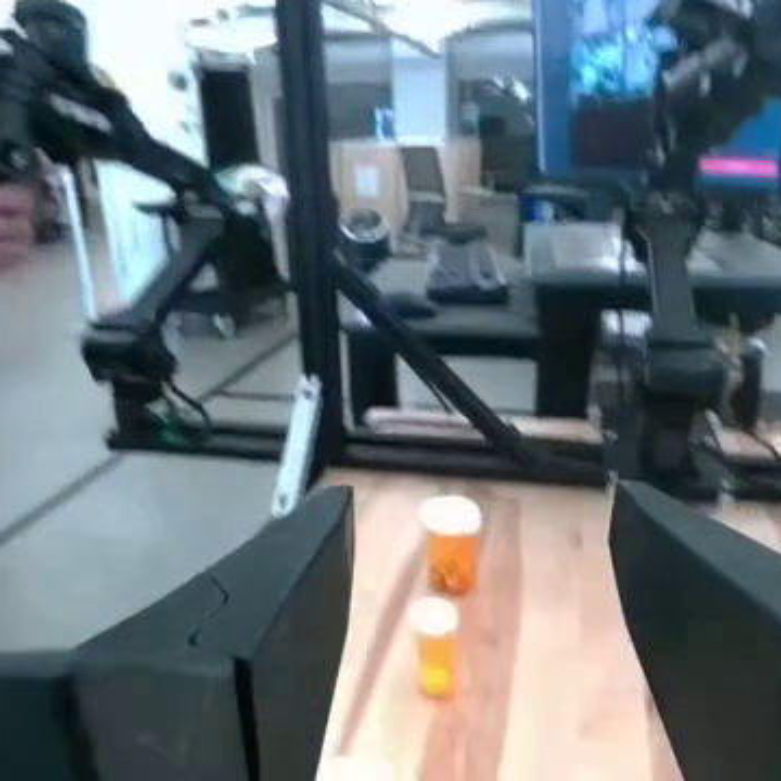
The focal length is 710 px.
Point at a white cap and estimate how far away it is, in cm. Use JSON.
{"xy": [450, 517], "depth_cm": 55.8}
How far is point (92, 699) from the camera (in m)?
0.039
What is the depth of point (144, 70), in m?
3.853
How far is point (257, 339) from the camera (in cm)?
397.7
